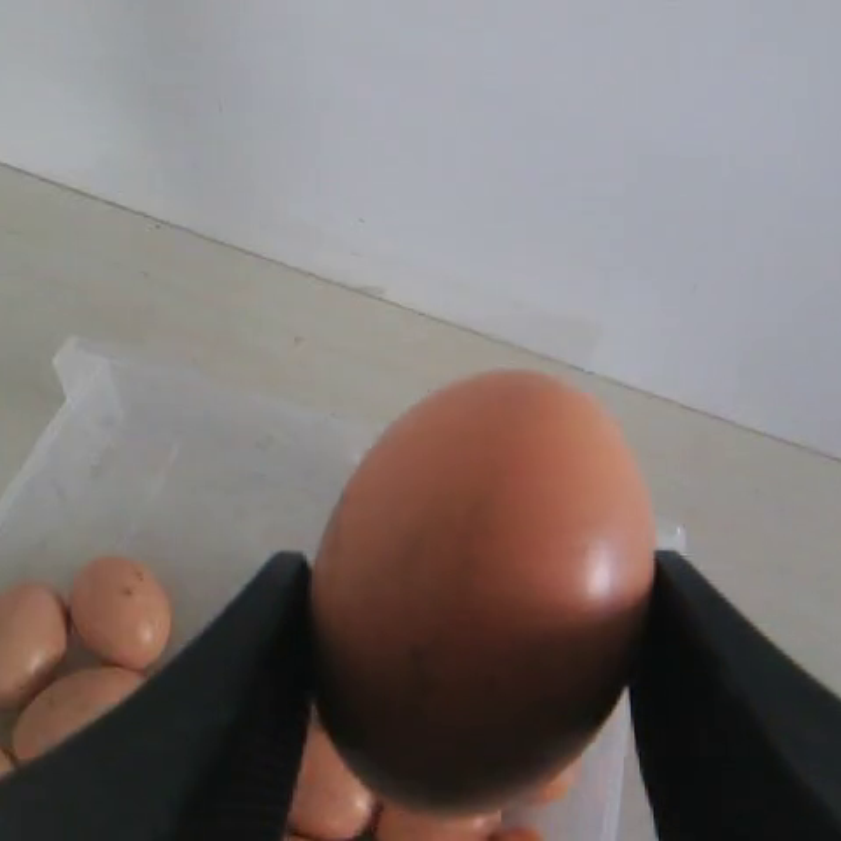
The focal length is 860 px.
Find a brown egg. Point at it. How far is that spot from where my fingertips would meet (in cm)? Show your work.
Where the fingertips would meet: at (477, 614), depth ~ 12.0 cm
Brown egg: at (486, 568), depth ~ 9.1 cm
Forward = object depth - fingertip depth = 9.1 - 12.0 = -2.9 cm
Right of the fingertips ~ 0.1 cm
Down from the fingertips ~ -1.2 cm
Total distance = sqrt(forward**2 + right**2 + down**2) = sqrt((-2.9)**2 + 0.1**2 + (-1.2)**2) = 3.1 cm
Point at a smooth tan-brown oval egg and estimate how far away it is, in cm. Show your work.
Location: (120, 603)
Opposite edges: (71, 594), (171, 627)
Apparent span = sqrt((171 - 71)**2 + (627 - 594)**2) = 105 px
Physical span ~ 5.0 cm
Depth = focal length * physical span / apparent span = 860 * 5.0 / 105 = 41.0 cm
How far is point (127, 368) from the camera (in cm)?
49.5
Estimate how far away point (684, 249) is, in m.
0.511
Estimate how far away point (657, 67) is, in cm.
43.3
